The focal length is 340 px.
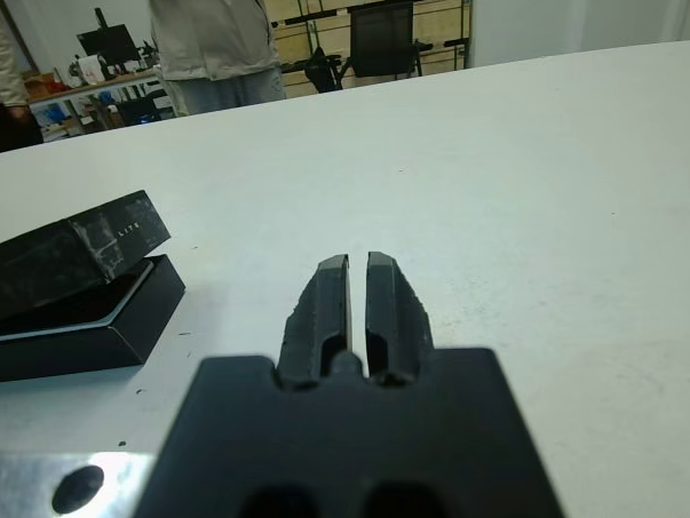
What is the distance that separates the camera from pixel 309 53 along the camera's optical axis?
2.49m

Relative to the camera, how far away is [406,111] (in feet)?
1.35

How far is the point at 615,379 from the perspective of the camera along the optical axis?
9.5 centimetres

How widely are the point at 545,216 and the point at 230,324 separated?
0.542ft

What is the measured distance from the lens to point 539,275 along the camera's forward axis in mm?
139

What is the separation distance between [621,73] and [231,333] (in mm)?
536

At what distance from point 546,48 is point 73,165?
8.458 feet

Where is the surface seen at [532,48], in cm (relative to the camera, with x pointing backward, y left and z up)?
(-214.0, -117.5, 131.8)

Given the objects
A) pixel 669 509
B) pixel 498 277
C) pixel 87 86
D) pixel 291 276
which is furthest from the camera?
pixel 87 86

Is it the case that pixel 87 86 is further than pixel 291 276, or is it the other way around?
pixel 87 86

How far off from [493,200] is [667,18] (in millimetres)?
2512

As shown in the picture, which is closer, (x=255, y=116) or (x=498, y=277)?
(x=498, y=277)

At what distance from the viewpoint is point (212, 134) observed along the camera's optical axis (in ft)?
1.56

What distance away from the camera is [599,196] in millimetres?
185

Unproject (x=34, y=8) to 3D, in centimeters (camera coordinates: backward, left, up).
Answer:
(-346.7, 315.3, 255.1)

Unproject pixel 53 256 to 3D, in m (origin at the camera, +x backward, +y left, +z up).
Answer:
(-0.121, 0.102, 0.001)

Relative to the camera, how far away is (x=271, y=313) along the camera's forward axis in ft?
0.48

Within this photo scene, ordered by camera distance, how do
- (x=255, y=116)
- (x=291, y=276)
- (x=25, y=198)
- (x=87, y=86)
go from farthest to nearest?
(x=87, y=86) > (x=255, y=116) > (x=25, y=198) > (x=291, y=276)

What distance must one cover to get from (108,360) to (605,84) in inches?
20.49

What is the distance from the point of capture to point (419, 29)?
2344 mm

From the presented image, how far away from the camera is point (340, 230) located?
200mm

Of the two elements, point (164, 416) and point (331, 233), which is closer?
point (164, 416)

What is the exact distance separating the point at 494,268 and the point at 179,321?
0.14 m
